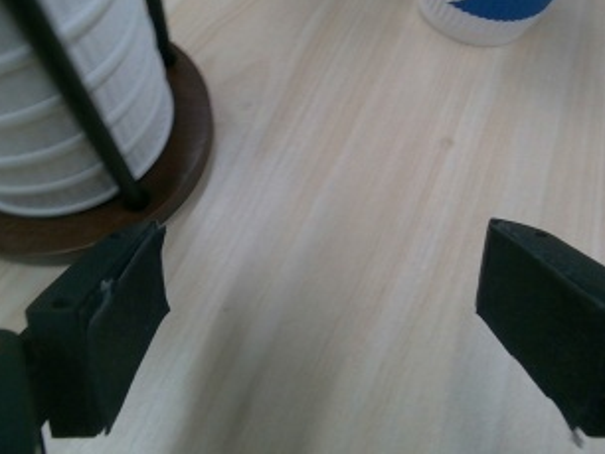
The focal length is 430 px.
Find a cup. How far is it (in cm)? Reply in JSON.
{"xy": [483, 12], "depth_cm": 19.0}
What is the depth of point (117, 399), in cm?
7.2
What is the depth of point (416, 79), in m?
0.194
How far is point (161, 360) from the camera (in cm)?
13.4
